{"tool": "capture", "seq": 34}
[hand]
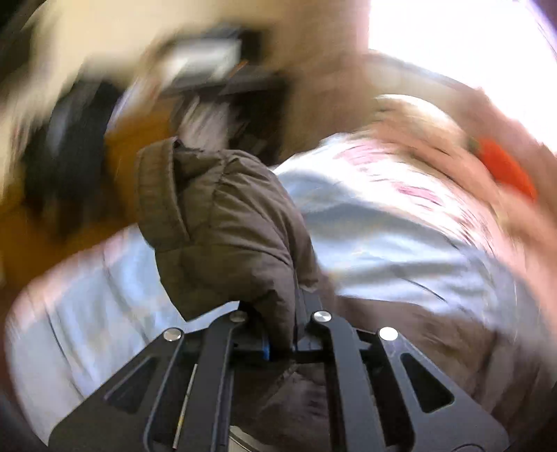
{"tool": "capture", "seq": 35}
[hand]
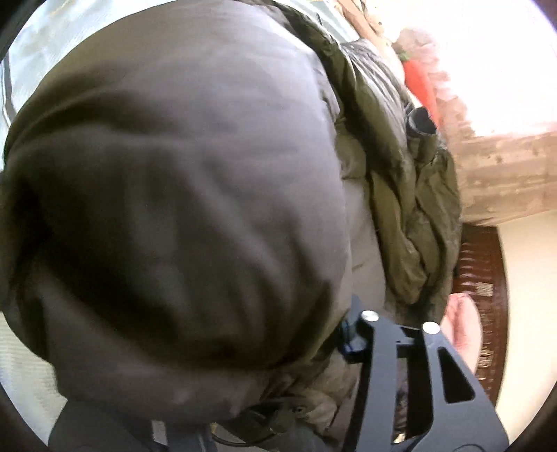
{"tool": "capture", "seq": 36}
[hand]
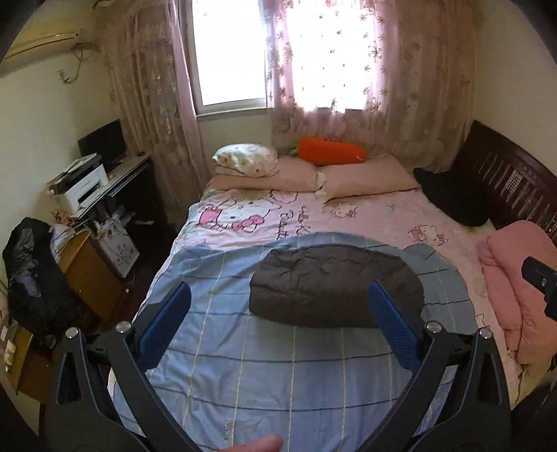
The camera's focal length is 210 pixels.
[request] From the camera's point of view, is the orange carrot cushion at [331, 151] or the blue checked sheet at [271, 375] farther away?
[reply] orange carrot cushion
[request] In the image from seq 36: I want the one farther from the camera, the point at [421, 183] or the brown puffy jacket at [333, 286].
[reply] point at [421, 183]
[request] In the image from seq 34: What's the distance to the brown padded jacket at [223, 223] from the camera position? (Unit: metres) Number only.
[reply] 0.080
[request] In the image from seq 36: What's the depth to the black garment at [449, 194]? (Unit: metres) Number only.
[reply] 0.982
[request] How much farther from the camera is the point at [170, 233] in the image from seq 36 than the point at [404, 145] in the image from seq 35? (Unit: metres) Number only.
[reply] 1.628
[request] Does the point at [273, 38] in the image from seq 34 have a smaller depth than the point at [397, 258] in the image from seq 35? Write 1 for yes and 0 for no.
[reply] 0
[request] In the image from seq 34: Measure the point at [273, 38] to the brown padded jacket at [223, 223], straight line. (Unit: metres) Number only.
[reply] 1.783
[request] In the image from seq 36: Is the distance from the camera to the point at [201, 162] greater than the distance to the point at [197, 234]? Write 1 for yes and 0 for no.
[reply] 1
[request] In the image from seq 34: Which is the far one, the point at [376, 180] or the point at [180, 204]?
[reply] point at [376, 180]
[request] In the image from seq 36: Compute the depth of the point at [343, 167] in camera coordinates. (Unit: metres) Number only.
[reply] 1.287
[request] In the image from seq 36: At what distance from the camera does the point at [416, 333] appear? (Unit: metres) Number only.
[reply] 0.067
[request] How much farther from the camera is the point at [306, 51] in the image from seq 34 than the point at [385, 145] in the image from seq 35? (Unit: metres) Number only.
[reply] 0.859
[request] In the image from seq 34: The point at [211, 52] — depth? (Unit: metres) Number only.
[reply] 0.901
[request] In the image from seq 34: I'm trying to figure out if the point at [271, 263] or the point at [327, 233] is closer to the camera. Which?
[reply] point at [271, 263]
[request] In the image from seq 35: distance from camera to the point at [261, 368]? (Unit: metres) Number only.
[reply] 0.069
